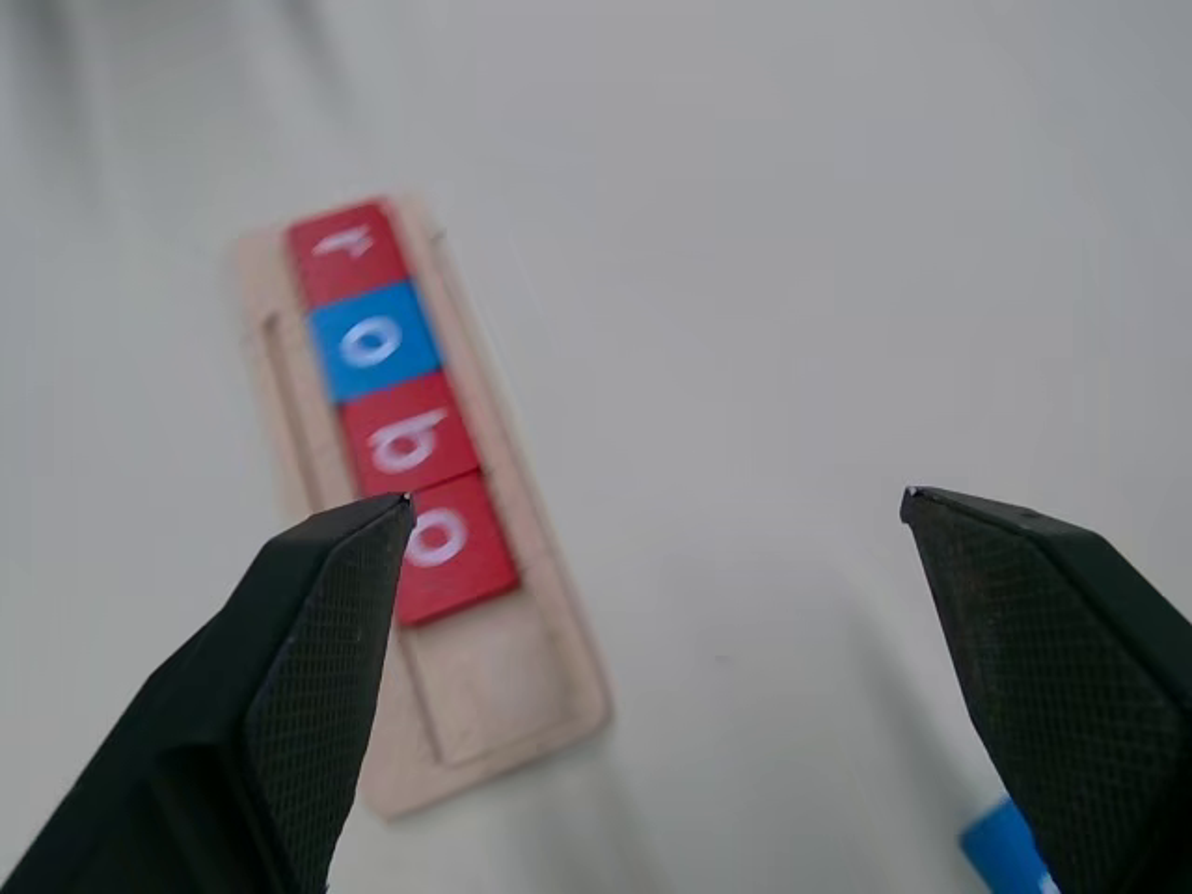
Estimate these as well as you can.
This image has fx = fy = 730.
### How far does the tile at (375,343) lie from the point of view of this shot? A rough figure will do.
roughly 9 inches

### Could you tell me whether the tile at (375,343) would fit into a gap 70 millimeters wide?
yes

